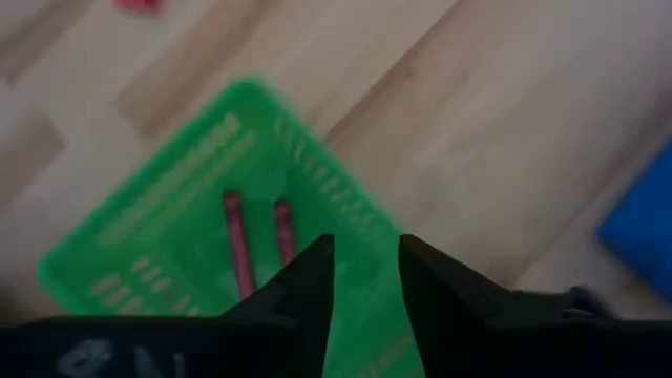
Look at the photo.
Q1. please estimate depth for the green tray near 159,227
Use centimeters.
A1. ~18.1 cm

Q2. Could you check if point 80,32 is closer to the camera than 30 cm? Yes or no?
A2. yes

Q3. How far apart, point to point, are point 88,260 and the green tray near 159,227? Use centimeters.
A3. ~4.0 cm

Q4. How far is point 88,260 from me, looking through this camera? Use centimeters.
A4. ~17.8 cm

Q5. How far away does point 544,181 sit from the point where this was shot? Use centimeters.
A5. ~20.0 cm

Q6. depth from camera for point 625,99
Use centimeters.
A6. ~20.3 cm

